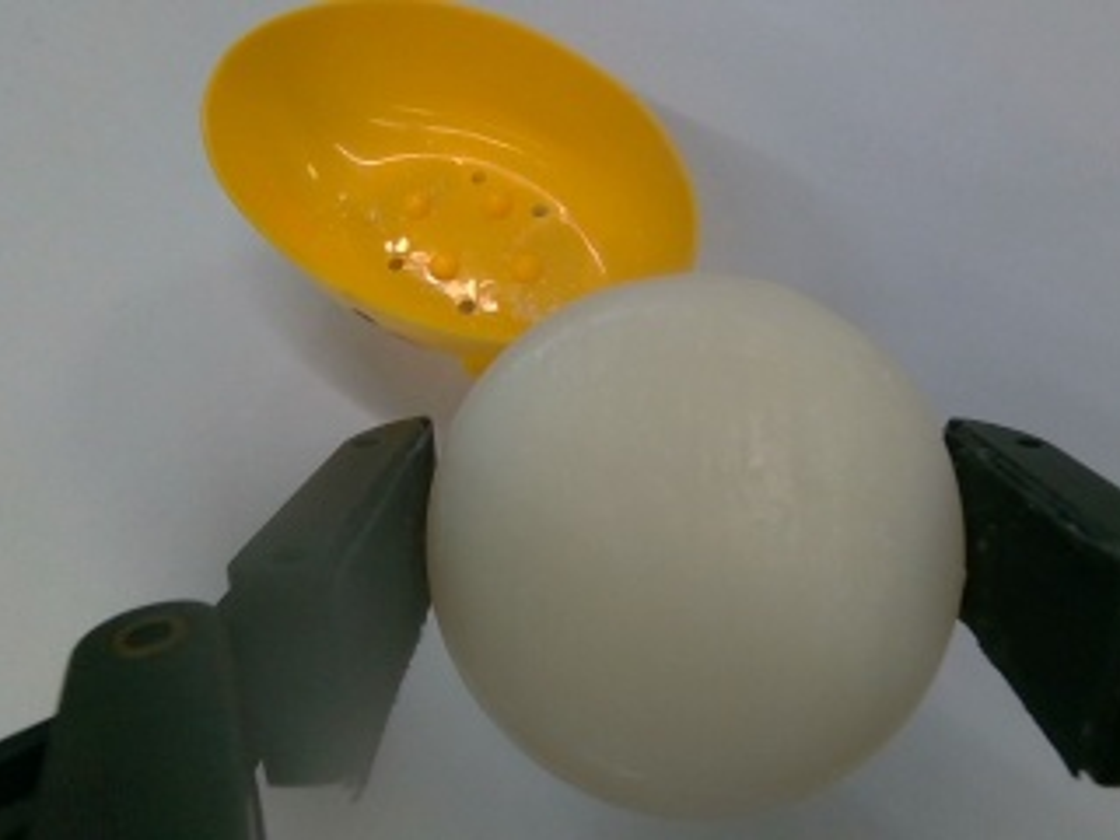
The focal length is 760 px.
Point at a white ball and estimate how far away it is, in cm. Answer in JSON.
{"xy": [698, 516], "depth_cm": 7.4}
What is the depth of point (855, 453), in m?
0.077
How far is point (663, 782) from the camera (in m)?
0.075
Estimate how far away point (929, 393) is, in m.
0.189
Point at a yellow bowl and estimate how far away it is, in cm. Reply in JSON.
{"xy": [439, 159], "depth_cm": 19.4}
